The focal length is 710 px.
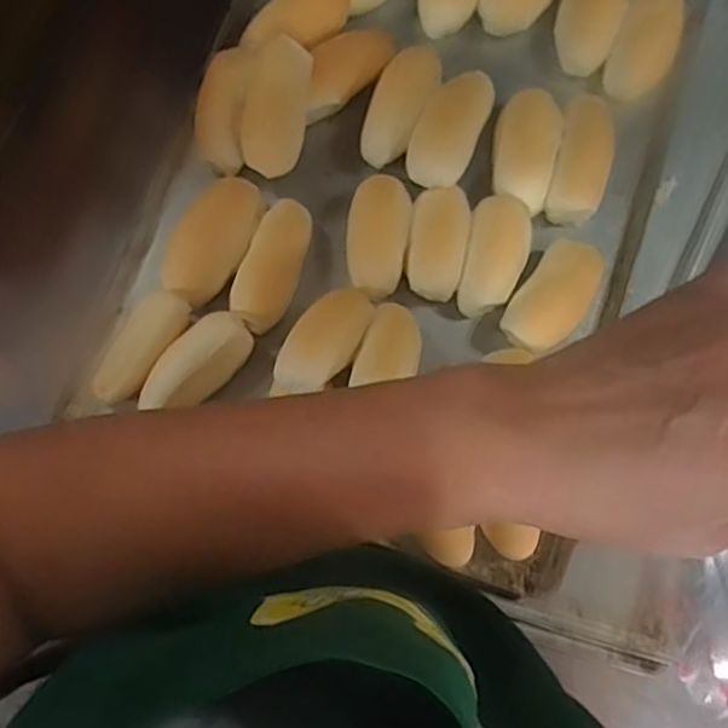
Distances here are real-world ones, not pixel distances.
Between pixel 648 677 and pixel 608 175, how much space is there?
32.2 cm

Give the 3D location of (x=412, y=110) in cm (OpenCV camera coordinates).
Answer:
(3.2, -16.5, 46.2)

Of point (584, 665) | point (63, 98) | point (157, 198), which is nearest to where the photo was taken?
point (584, 665)

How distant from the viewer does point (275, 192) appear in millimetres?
485

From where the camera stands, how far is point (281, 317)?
18.45 inches

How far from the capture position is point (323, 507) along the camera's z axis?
0.237 metres

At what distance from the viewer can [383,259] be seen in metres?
0.464

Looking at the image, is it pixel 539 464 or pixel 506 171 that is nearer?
pixel 539 464

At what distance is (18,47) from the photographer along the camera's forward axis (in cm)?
55.4

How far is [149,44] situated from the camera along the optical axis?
0.672 meters

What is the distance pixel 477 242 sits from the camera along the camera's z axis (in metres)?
0.458

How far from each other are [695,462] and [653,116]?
14.83 inches

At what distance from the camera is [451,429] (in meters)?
0.223

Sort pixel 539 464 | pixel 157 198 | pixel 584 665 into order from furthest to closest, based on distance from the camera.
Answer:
pixel 157 198 > pixel 584 665 > pixel 539 464

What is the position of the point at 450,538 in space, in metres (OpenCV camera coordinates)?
(0.052, 0.106, 0.430)

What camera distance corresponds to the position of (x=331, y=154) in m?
0.497

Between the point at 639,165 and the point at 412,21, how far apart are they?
18.8 cm

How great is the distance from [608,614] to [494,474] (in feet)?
0.937

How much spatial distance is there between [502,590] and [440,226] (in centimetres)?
23.3

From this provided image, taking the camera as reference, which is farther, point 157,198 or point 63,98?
point 63,98

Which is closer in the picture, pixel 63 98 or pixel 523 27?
pixel 523 27

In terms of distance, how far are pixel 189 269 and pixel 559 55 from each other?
0.298 meters

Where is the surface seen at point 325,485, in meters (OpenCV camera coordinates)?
(-0.013, 0.040, 0.236)
